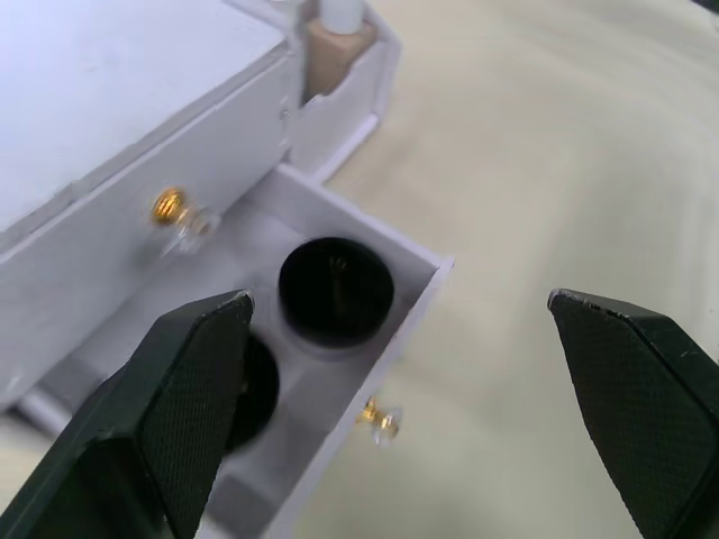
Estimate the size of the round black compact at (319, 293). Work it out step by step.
Actual span ~ 5.1 cm
Endpoints: (279, 293), (393, 293)
Apparent span = 393 - 279 = 114 px
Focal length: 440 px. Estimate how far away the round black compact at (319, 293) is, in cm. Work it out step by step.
Distance from the camera = focal length * actual span / apparent span = 440 * 5.1 / 114 = 19.7 cm
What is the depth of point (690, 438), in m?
0.06
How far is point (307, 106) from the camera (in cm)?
23.2
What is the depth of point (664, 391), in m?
0.06
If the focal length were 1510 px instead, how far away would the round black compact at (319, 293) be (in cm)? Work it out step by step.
Distance from the camera = focal length * actual span / apparent span = 1510 * 5.1 / 114 = 67.6 cm
